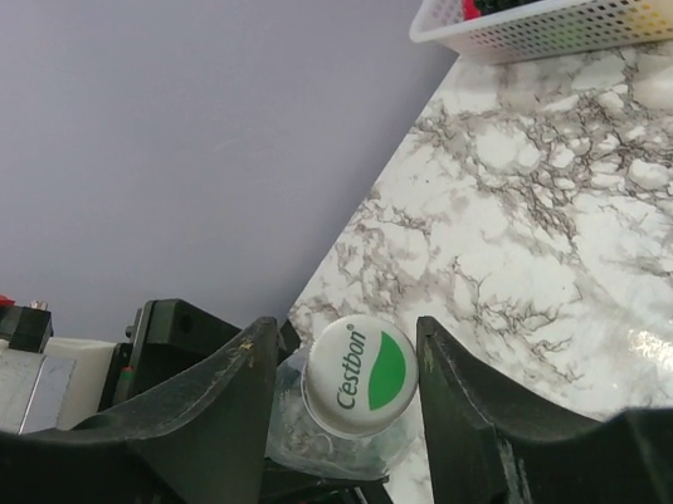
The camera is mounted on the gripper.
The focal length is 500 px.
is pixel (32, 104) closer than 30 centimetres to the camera No.
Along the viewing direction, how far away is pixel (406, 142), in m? 0.714 metres.
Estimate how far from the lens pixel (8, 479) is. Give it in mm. 43 millimetres.
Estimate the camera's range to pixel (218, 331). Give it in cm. 23.3 centimetres.
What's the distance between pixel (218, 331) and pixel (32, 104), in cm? 49.8 centimetres.
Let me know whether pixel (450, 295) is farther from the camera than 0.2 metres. Yes.
